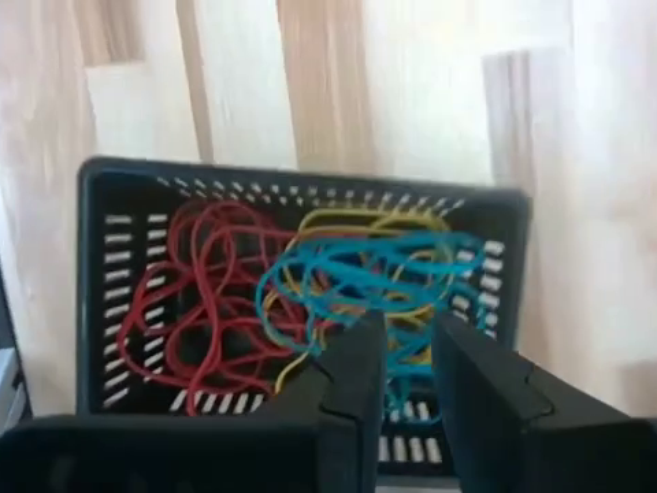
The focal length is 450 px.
**Question:** what depth is the surface at <207, 400> at
[mm] Roughly is fine. Just the number.
**Answer:** 201

**Question:** Give me the range from the camera to the surface at <574, 416>. [mm] Roughly is fine. Just the number.
**Answer:** 55

**Question:** Camera distance of the bin @ <119, 274> in mm? Roughly is fine. Just the number.
**Answer:** 178

**Question:** Along the viewing direction, how far away is the surface at <344, 404> in mm? Roughly is fine. Just the number.
**Answer:** 62

**Question:** How far are the surface at <344, 404> and the bin @ <119, 274> from each other in mm? Roughly is fine. Just the number.
**Answer:** 142

**Question:** The surface at <44, 336> — depth in mm? Roughly is fine. Just the number.
**Answer:** 220

**Question:** Is the surface at <266, 303> at less than 110 mm from the camera?
**Answer:** No.

